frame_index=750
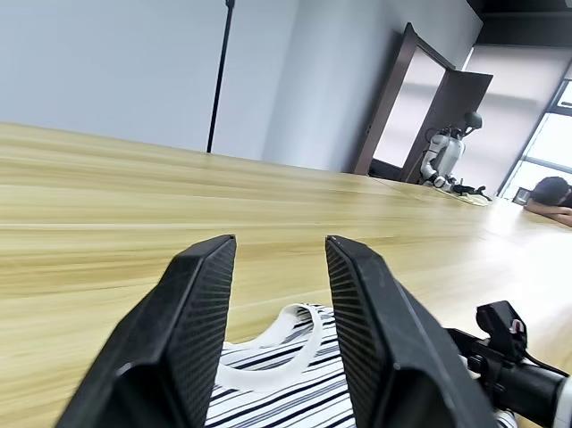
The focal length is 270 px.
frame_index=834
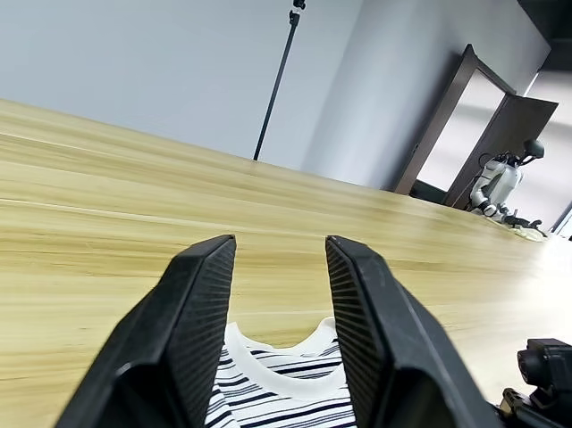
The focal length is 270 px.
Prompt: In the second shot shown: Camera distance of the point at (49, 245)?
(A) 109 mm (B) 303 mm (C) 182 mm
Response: (B) 303 mm

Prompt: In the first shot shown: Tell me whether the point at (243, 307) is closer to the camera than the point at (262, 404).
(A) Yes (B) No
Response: (B) No

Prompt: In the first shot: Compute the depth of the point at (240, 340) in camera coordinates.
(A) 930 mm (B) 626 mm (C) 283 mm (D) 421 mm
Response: (C) 283 mm

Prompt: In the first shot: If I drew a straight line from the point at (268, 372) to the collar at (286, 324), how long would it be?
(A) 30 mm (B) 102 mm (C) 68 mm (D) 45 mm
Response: (C) 68 mm

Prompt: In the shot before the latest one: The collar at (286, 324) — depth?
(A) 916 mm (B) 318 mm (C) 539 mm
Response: (B) 318 mm

